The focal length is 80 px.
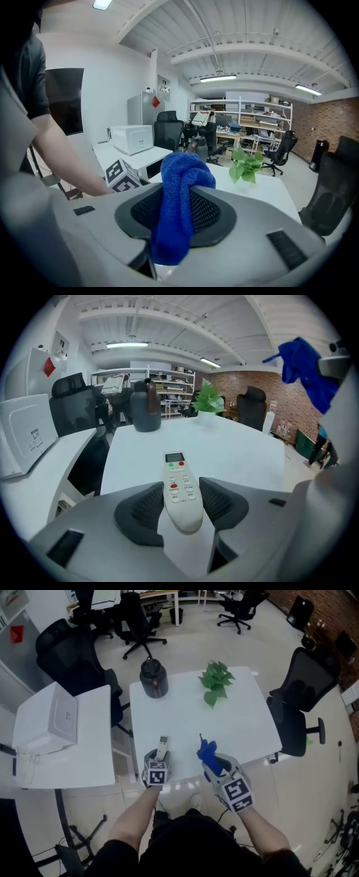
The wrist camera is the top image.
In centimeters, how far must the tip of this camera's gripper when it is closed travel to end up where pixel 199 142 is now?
42.7

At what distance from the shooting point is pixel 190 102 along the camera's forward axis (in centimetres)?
328.3

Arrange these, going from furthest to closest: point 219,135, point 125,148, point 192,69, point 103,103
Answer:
point 192,69 → point 219,135 → point 103,103 → point 125,148

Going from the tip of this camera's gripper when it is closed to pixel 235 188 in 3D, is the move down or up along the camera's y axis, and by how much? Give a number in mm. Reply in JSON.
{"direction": "down", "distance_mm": 189}

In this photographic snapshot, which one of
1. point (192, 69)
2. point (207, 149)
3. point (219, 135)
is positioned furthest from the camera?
point (192, 69)

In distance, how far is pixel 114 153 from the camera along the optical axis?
2.493ft

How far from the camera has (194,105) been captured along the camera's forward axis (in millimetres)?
3251

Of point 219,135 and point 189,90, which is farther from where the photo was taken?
point 189,90

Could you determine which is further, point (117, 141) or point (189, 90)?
point (189, 90)

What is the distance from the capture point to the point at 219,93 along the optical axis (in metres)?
3.509

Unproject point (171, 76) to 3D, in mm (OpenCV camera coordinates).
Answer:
(-145, -1853, 2036)

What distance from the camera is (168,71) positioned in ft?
6.265

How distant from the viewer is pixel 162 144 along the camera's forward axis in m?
1.300

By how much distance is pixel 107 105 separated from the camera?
1.130 meters

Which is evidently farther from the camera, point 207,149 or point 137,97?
point 137,97

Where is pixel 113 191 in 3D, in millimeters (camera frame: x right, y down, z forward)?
(-154, 122, 161)

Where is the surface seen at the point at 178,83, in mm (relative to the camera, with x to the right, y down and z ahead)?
(35, -2023, 2563)

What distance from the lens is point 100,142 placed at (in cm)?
111.9

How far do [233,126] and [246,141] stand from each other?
5.526 feet

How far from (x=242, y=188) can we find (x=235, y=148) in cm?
23.3

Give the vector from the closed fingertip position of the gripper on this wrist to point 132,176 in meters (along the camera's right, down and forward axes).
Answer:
(-0.107, 0.032, 0.086)

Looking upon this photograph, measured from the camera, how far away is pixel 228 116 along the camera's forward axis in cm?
238.1

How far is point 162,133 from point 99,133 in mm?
1054

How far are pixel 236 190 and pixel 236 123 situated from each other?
3.196 m

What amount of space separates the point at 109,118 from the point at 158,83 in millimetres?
1304

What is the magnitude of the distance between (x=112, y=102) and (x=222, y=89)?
152.63 inches

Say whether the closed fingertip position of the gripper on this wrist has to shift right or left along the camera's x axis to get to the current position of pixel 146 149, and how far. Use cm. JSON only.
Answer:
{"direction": "left", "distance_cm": 32.4}
